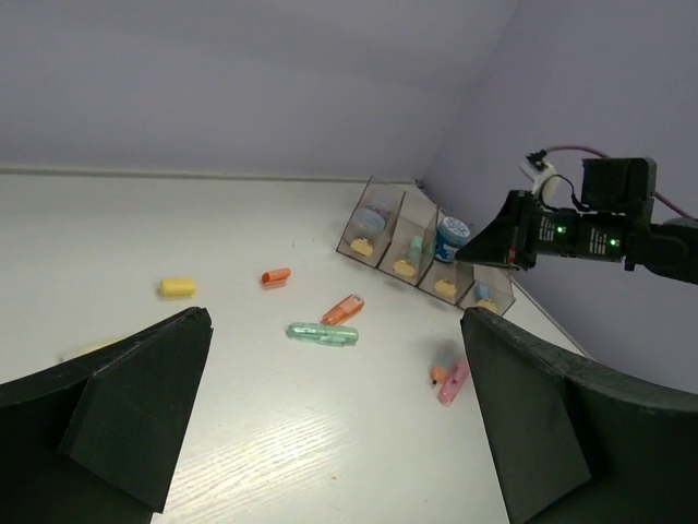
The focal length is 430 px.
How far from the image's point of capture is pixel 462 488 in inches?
19.37

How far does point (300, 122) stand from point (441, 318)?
1.502 ft

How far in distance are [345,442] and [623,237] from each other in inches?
15.17

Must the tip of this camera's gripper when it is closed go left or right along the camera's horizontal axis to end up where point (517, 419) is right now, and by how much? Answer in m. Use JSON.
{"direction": "right", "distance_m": 0.046}

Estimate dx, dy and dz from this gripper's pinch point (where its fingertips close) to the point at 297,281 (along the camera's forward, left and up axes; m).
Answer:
(0.501, 0.078, -0.003)

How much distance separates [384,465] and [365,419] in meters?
0.06

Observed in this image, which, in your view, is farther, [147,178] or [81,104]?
[147,178]

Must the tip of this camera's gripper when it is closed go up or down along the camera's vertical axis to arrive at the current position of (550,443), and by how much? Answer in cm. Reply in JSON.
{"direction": "down", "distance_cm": 2.0}

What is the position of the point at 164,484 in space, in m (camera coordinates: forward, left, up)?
(0.115, 0.051, -0.059)

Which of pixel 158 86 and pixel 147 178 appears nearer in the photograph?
pixel 158 86

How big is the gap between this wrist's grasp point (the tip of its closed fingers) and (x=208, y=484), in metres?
0.33

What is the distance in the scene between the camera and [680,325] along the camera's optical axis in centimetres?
72.4

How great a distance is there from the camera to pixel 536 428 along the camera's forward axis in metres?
0.09

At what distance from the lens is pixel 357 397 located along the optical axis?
53.3 cm

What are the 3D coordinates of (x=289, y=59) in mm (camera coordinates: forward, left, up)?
(727, 107, 357)

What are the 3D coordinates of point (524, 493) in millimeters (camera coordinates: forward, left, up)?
(100, -41, -54)

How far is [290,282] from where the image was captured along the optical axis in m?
0.64

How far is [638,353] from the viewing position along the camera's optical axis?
30.78 inches

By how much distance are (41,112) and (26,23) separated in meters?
0.12

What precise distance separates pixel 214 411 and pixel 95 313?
0.18 metres

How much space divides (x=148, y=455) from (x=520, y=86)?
997 millimetres

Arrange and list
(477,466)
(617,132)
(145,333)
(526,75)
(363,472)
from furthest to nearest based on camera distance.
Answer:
(526,75), (617,132), (477,466), (363,472), (145,333)

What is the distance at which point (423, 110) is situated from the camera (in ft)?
3.20

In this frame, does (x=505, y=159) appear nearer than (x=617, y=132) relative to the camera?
No

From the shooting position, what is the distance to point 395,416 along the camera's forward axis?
53.3 cm

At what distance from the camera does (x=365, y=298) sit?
68.1 centimetres

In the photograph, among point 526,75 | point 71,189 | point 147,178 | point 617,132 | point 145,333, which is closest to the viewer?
point 145,333
